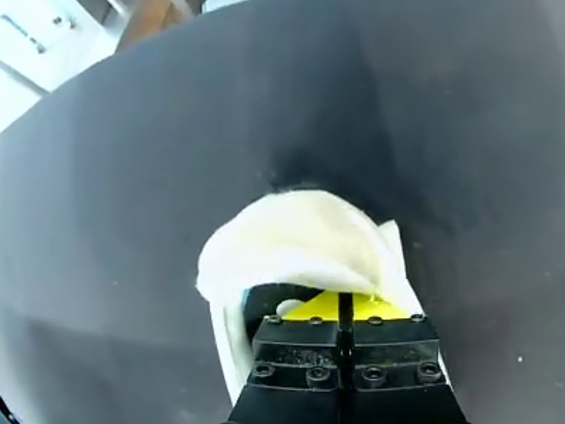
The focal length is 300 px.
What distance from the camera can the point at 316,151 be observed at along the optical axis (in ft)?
0.645

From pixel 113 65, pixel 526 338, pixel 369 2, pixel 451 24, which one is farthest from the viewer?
pixel 113 65

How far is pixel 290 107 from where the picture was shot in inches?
8.11

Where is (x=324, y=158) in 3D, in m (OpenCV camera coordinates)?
(0.028, -0.036, 0.195)

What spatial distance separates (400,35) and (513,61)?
99 millimetres

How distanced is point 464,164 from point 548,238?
86 millimetres

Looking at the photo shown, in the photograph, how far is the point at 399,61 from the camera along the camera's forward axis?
0.189 meters

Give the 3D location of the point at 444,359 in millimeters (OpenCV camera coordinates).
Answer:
(98, 101, 157)

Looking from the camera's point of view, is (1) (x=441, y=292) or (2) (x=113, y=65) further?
(2) (x=113, y=65)

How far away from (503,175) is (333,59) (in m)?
0.153

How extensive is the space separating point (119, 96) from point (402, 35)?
10.88 inches

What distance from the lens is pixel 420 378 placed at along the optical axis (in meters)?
0.066

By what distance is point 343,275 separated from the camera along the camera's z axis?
109mm

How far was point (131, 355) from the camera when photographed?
21.9 centimetres

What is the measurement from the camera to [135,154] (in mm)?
240

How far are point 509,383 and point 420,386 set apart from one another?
0.530 ft

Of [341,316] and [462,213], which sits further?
[462,213]

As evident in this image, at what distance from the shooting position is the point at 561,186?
0.474 ft

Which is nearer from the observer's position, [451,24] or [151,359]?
[451,24]

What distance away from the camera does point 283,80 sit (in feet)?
0.691

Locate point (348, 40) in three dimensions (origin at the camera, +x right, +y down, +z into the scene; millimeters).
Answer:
(47, -135, 202)

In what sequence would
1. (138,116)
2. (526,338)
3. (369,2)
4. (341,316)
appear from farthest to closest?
(138,116) → (369,2) → (526,338) → (341,316)

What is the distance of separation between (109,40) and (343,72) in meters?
1.791
